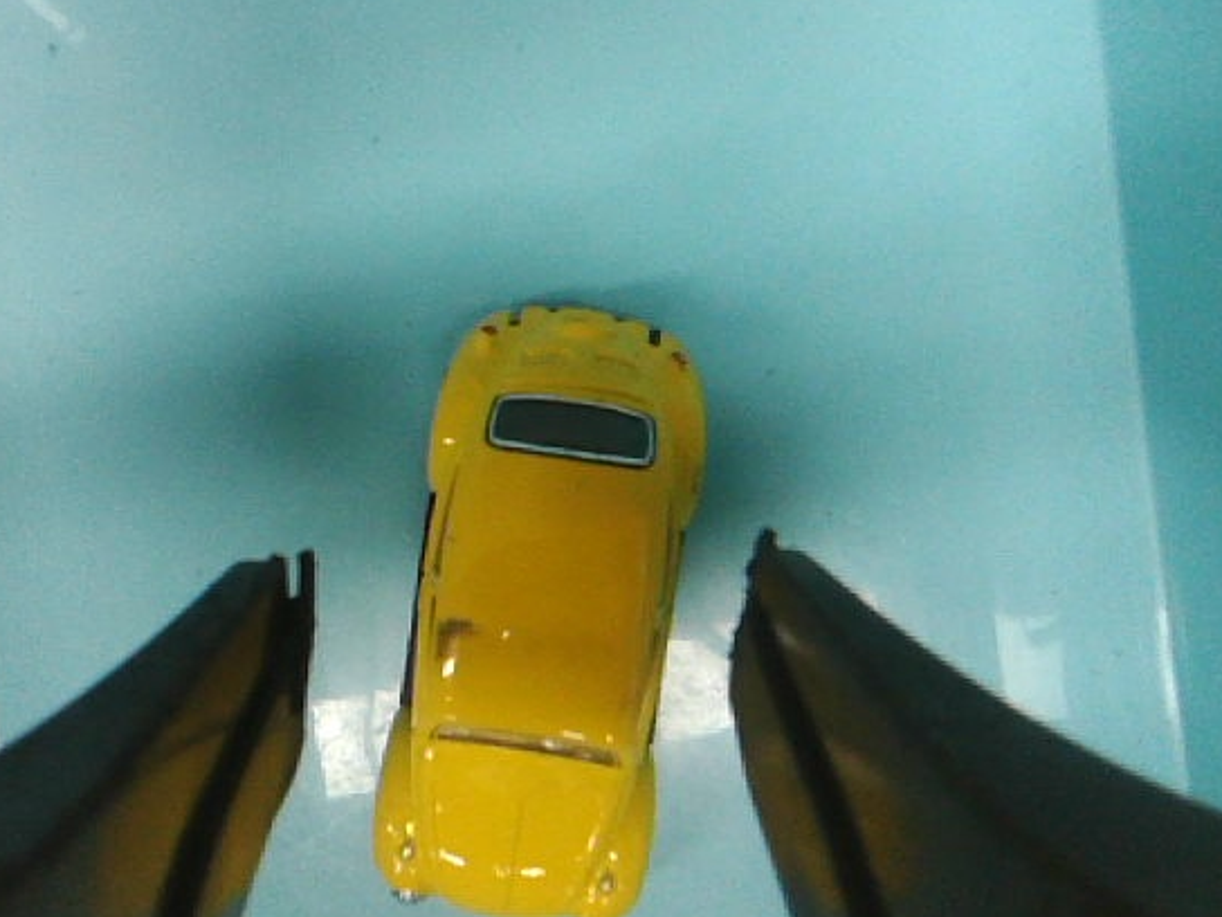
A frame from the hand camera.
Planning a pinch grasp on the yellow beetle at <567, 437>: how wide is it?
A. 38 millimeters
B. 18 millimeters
A
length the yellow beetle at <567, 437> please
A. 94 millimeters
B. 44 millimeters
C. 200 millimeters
A
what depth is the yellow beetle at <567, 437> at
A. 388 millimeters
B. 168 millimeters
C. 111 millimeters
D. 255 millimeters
B
